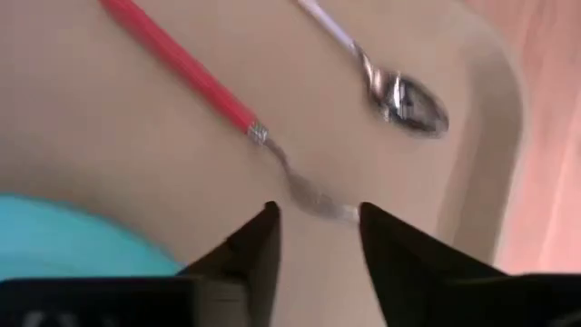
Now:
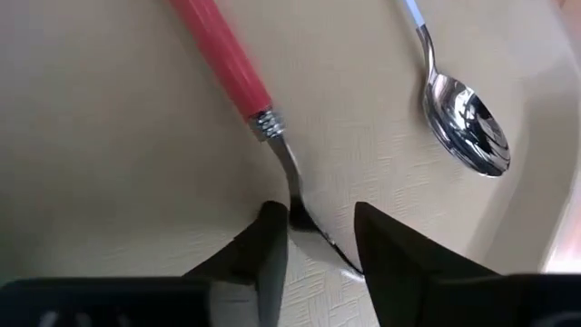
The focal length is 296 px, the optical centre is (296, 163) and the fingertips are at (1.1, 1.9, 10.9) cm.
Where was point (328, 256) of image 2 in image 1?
[325, 211]
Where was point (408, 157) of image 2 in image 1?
[369, 135]
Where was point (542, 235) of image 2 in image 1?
[502, 173]
